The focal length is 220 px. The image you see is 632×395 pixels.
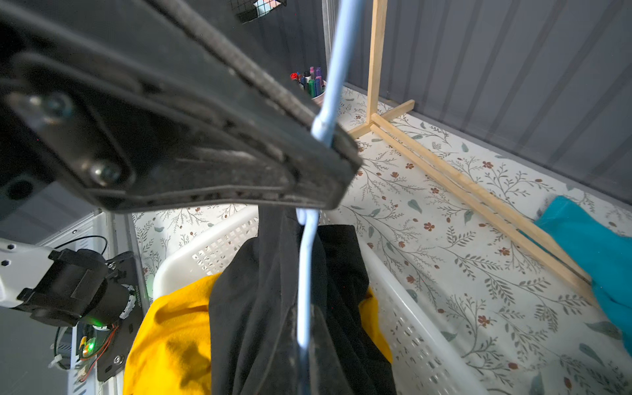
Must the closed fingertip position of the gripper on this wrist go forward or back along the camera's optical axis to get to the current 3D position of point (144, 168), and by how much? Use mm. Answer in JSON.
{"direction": "back", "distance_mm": 29}

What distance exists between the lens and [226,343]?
22.8 cm

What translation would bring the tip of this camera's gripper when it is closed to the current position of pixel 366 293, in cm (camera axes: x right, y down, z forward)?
(7.0, 5.9, 16.8)

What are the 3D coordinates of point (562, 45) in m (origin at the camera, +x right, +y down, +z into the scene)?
(0.400, -0.216, 0.345)

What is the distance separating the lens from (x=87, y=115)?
0.05 metres

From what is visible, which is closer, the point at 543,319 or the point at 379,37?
the point at 543,319

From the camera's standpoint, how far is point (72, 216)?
1.787ft

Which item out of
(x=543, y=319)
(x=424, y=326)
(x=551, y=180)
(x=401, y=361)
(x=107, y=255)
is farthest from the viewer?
(x=107, y=255)

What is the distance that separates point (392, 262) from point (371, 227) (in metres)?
0.07

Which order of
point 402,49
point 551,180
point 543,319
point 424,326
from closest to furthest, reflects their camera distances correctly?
point 424,326 < point 543,319 < point 551,180 < point 402,49

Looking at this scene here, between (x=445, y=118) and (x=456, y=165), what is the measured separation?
0.16m

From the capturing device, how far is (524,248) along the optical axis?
1.092ft

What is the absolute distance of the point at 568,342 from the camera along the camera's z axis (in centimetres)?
27.3

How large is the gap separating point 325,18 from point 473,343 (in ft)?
2.52

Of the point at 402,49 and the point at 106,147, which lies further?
the point at 402,49

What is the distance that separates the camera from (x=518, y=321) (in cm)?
29.3

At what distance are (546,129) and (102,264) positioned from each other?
0.79 meters

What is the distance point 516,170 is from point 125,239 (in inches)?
32.43

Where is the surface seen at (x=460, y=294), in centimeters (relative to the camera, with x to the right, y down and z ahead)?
(22.5, 13.7, 32.2)

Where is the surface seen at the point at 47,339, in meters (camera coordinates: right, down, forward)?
(-0.450, 0.237, 0.383)

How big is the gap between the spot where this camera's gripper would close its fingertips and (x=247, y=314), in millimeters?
175

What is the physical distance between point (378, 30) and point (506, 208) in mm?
356

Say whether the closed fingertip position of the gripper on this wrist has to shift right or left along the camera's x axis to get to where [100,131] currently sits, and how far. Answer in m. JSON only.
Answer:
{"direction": "left", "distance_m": 0.054}

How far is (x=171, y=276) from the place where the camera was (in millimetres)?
308

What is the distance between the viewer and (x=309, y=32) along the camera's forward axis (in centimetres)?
64.6

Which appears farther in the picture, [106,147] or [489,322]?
[489,322]

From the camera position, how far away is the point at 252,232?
1.174ft
